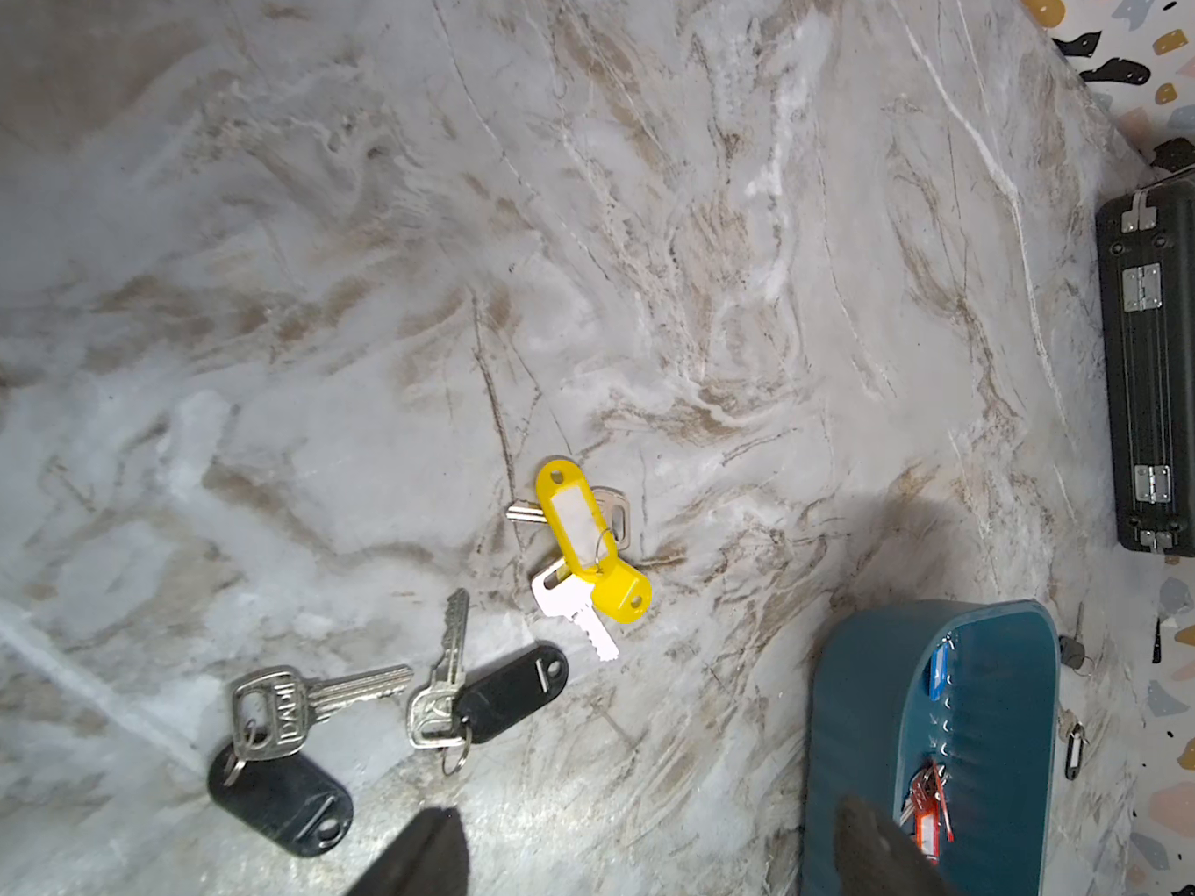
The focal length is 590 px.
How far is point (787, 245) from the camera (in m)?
0.30
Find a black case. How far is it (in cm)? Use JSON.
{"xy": [1180, 239], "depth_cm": 45.8}
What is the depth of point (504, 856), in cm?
23.7
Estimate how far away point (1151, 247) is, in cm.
47.1
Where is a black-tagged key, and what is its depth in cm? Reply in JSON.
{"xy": [285, 794], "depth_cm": 18.9}
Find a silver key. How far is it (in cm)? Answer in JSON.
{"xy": [279, 703], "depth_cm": 18.8}
